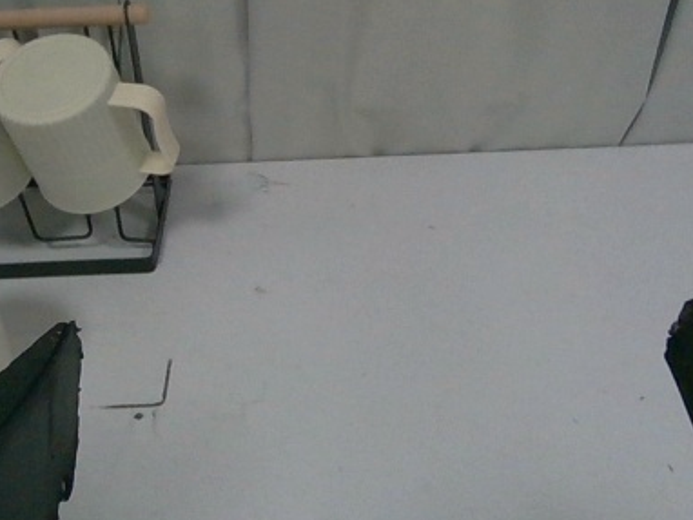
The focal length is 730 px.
How far is the cup near (62, 102) beyond where the jaws currently end, along the gripper axis (mm)? Format: JSON Answer: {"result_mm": 312}
Estimate the left/right move needed to align the gripper with the cup near (62, 102). (Unit: mm) Format: JSON Positive means left. Answer: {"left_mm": 142}
